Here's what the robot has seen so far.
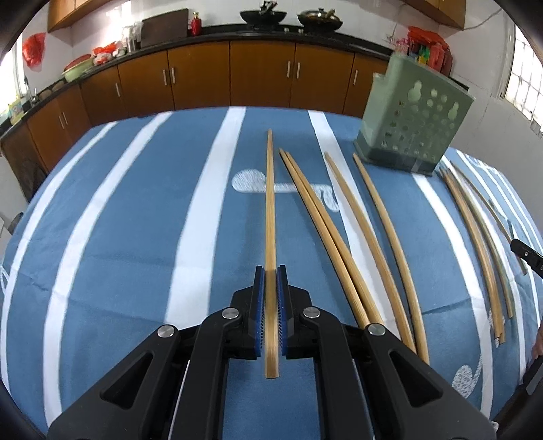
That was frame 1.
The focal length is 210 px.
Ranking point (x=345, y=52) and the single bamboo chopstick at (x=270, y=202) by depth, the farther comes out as point (x=345, y=52).
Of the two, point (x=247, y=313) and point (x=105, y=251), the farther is point (x=105, y=251).
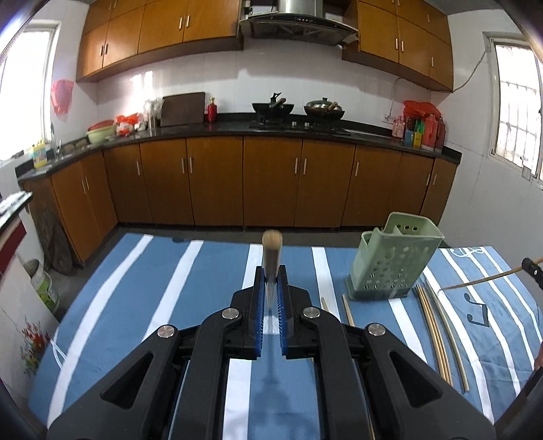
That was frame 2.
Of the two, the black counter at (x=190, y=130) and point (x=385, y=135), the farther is point (x=385, y=135).
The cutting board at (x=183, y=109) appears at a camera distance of 154.4 centimetres.
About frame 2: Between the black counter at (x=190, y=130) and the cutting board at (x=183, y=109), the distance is 48.3 centimetres.
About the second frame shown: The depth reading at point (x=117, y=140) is 123.5 centimetres.
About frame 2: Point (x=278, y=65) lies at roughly 145.3 centimetres from the camera.
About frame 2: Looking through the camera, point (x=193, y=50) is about 122.9 centimetres away.
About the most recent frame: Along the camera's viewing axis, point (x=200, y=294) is 32.0 centimetres out.
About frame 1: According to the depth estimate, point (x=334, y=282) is 13.8 centimetres from the camera.
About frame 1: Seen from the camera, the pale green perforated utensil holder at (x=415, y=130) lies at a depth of 19.0 centimetres.
